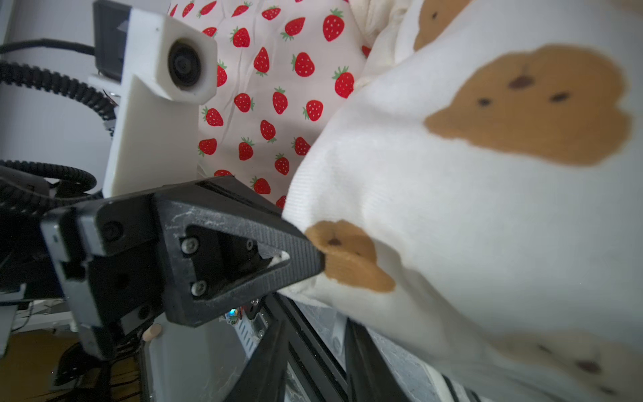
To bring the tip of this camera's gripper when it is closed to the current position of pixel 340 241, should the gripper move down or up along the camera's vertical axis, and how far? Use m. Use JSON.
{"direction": "up", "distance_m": 0.035}

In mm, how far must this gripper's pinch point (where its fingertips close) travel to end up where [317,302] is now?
20

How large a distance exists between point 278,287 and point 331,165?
59 millimetres

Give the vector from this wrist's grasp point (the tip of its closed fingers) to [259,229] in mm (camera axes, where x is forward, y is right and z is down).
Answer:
(6, -26, -39)

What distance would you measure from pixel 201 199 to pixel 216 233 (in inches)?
0.93

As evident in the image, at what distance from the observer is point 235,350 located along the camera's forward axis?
0.402 m

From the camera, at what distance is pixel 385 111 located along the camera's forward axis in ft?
0.261

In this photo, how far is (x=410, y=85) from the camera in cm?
7.5

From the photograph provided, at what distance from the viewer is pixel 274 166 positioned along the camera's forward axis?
0.753 feet

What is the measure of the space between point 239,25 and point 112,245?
19.4 cm

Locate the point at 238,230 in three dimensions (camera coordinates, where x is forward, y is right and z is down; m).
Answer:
(0.103, -0.035, 0.013)

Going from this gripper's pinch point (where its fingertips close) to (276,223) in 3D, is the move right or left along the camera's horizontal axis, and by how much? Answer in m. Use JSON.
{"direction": "left", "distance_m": 0.019}

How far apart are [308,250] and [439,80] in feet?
0.243

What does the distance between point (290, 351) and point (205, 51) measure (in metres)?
0.342

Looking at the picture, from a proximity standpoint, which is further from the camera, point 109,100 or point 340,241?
point 109,100

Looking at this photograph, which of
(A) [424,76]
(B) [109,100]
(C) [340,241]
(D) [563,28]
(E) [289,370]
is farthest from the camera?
(E) [289,370]

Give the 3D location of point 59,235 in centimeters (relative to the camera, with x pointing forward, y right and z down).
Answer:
(8.7, -10.0, 1.3)

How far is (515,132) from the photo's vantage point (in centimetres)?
5.4

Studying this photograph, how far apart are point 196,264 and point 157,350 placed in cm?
75.0

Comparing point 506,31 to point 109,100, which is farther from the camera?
point 109,100

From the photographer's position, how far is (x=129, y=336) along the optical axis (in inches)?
4.28

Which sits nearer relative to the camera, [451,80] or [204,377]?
[451,80]

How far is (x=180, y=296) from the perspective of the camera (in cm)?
11.4

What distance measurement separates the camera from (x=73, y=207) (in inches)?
3.65

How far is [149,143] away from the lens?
0.113m

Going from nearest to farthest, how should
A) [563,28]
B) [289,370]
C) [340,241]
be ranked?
[563,28], [340,241], [289,370]

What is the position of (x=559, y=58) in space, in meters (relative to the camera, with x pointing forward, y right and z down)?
(0.051, 0.055, -0.030)
